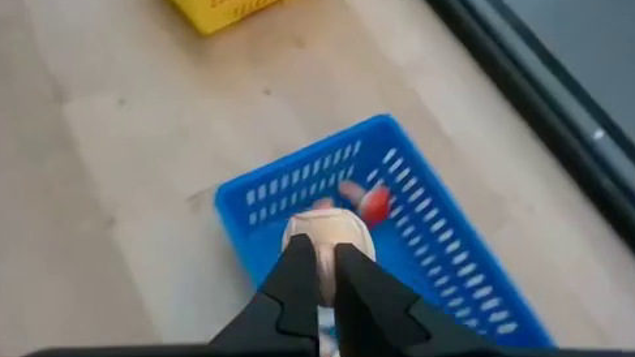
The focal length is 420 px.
How far into the scene is the point at <501, 158>, counting from the camera?
318mm

Where along the depth axis is the point at <344, 223>, counting from the camera?
118mm

Find the depth of the point at <243, 38>.
321mm

From this vantage point, how far off is the point at <11, 304>?
220mm

Is the point at <622, 240> or the point at <287, 199> the nearer one?
The point at <287, 199>

how far away is the point at <260, 185> from the camera in this shot
223mm

how far the point at <344, 223> from the point at <287, 199>
137mm

